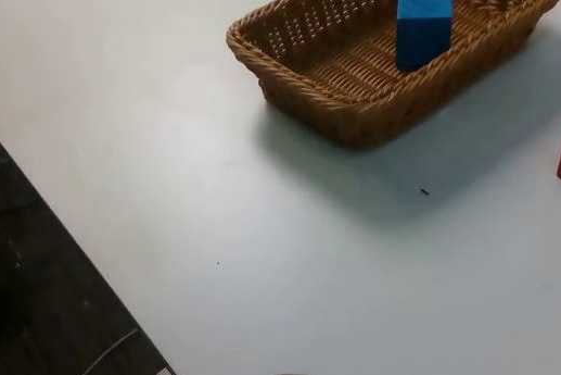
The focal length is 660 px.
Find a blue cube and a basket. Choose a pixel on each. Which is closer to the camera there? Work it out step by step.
Blue cube: pixel (425, 11), depth ~ 60.6 cm
Basket: pixel (317, 47), depth ~ 68.2 cm
Comparison: 60.6 < 68.2
Answer: blue cube
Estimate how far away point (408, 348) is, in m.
0.450
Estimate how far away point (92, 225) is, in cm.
56.4
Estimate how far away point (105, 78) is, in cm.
71.1
